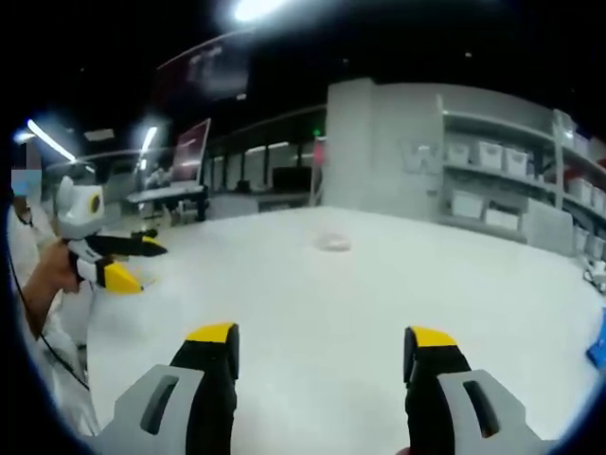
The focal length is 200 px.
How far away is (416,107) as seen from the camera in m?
2.19

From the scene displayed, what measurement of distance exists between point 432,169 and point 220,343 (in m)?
2.91

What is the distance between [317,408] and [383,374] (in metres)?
0.07

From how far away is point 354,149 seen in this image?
261.8 cm

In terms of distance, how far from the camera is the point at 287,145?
374.4 cm

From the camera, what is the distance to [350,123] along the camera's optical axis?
8.399ft

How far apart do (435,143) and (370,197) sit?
1262 millimetres

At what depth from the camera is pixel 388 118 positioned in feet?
8.04

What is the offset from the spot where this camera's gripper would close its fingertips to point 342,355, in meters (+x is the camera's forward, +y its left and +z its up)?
(0.033, -0.012, -0.055)

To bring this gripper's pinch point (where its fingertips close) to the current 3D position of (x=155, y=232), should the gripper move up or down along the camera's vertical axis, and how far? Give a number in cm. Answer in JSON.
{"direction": "up", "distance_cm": 6.6}

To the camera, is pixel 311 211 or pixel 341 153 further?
pixel 341 153

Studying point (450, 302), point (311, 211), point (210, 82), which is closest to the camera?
point (450, 302)

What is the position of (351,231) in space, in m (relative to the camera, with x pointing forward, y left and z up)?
(0.648, -0.113, 0.015)

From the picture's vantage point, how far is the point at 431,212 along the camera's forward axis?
2.45 meters

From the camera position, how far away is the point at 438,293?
0.27 meters

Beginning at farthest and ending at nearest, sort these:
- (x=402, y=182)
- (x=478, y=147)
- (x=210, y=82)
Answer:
(x=402, y=182), (x=478, y=147), (x=210, y=82)

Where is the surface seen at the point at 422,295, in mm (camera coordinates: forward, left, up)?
(267, -161, -90)

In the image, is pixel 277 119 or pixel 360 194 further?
pixel 277 119

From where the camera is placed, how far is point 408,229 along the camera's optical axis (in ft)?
2.47

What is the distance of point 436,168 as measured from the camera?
226.0 cm

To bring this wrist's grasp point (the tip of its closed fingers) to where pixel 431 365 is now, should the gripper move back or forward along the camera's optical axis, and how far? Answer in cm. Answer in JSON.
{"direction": "back", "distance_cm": 6.9}

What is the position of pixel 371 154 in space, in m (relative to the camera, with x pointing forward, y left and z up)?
(2.592, -0.769, 1.163)

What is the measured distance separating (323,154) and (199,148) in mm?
2530

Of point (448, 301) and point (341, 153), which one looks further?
point (341, 153)

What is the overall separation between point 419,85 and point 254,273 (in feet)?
10.89

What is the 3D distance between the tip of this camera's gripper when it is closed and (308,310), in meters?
0.11

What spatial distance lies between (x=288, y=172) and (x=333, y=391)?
11.007 ft
